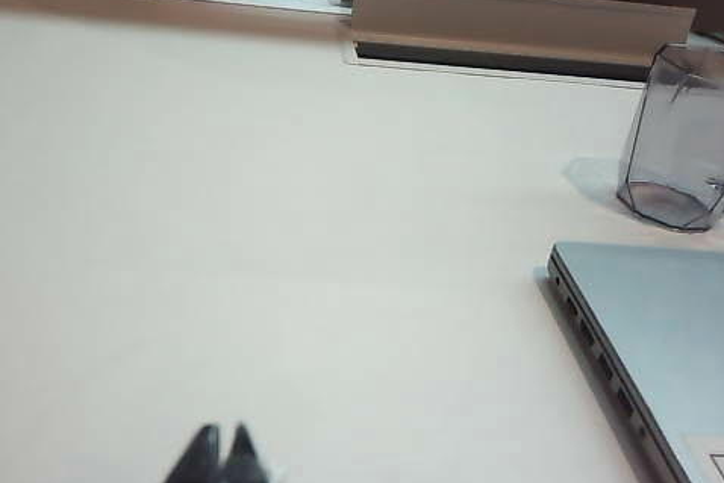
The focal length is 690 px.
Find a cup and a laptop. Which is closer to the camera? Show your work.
Cup: at (694, 144), depth ≈ 42.7 cm
Laptop: at (667, 321), depth ≈ 33.5 cm
Depths: 33.5 < 42.7
Closer to the camera: laptop
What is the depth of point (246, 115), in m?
0.534
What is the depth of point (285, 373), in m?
0.308
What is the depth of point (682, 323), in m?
0.336
